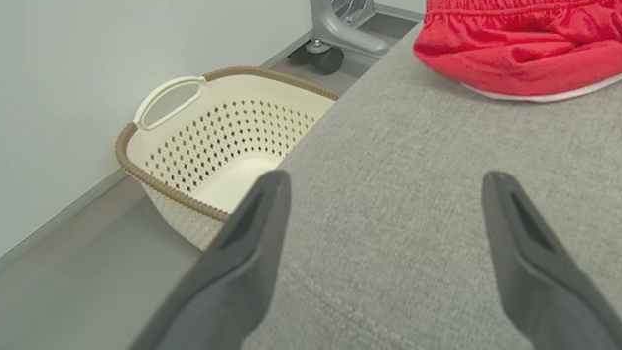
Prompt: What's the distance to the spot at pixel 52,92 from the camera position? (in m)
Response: About 0.563 metres

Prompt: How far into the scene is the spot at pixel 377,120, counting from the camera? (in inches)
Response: About 10.9 inches

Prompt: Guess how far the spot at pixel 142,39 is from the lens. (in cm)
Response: About 63.0 centimetres

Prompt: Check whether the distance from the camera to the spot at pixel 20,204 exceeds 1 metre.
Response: No

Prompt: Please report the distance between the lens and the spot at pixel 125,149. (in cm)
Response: About 58.7 centimetres

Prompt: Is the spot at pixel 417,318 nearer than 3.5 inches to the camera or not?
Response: No

